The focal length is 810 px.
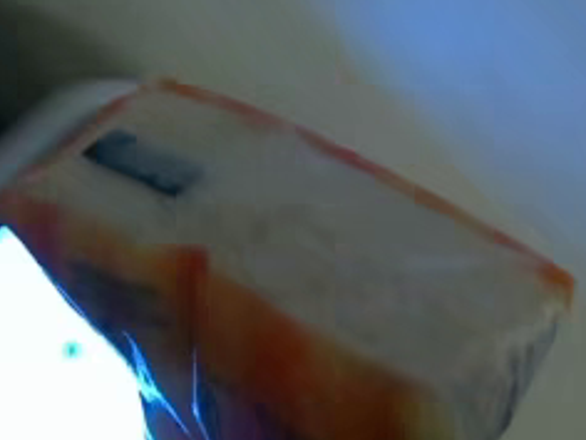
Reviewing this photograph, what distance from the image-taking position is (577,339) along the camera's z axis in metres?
0.237

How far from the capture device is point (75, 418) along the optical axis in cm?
16.1

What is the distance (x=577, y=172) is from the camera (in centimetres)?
20.3

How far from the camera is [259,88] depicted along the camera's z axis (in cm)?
22.6

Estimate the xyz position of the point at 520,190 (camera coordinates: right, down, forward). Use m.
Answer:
(0.061, -0.008, 0.213)

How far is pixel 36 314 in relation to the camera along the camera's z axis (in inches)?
6.42

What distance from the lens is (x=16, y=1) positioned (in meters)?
0.242

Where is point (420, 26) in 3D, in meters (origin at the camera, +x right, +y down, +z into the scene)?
(0.032, -0.048, 0.197)

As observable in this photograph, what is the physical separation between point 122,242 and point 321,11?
0.139 m

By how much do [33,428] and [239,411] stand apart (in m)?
0.094

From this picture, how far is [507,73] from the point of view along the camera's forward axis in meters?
0.195

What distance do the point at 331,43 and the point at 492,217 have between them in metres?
0.065

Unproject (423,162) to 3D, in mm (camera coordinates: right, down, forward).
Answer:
(36, -16, 220)

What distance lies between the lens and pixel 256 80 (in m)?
0.226

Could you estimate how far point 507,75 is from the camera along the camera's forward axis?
0.641ft
